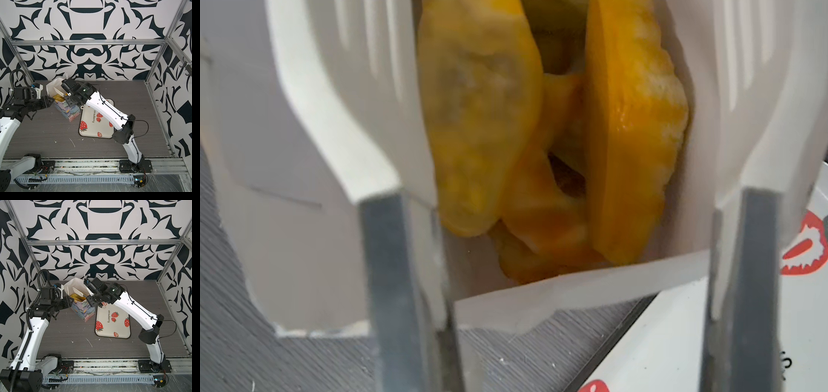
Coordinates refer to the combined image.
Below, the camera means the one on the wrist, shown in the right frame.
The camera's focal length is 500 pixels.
Tell me how far into the scene the fake bread near (479, 79) sits, measured from the camera. Give it in cm.
Depth: 21.3 cm.

Which is the more faraway one, the point at (491, 184) or the point at (597, 212)?
The farther one is the point at (597, 212).

How far is the point at (794, 317) from where the picture was taken? Give it in cm.
Depth: 34.0 cm.

The point at (653, 336) and the point at (313, 128): which is further from the camera?
Probably the point at (653, 336).

